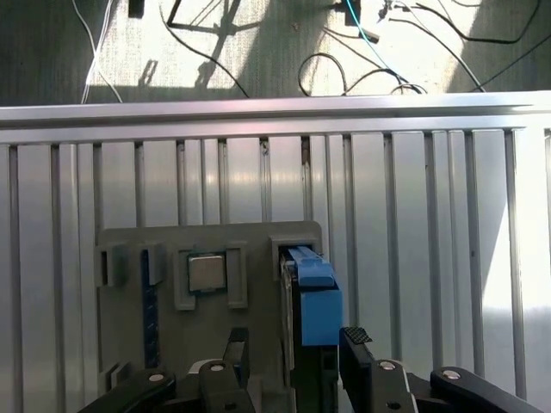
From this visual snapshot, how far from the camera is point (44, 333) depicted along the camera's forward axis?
32.0 cm

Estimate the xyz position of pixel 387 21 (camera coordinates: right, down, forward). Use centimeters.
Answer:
(40.2, -66.3, 119.0)

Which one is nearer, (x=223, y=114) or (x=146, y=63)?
(x=223, y=114)

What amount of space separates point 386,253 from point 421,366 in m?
0.114

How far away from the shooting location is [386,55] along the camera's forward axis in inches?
46.75

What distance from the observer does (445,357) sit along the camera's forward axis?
32.7 cm

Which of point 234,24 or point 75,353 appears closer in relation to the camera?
point 75,353

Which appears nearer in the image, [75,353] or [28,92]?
[75,353]

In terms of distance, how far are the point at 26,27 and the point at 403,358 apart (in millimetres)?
1515

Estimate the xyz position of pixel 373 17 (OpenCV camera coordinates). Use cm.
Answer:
(34.9, -67.4, 118.3)

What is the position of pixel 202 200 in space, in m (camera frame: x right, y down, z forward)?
(-0.068, -0.010, 0.328)

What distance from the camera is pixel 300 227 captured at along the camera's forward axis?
31.8 cm

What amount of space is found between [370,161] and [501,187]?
13.2cm

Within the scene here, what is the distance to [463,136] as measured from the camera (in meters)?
0.332

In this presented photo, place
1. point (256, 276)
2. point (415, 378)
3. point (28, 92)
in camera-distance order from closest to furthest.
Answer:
point (415, 378)
point (256, 276)
point (28, 92)

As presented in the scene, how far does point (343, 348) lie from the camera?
0.142m

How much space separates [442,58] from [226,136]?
3.847 feet

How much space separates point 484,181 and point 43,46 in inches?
55.93

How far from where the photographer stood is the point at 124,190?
0.325m

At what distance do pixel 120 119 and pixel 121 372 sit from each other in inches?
9.21

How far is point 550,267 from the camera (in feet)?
1.088

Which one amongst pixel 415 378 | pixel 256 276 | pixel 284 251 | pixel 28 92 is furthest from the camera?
pixel 28 92

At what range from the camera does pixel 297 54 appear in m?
1.180
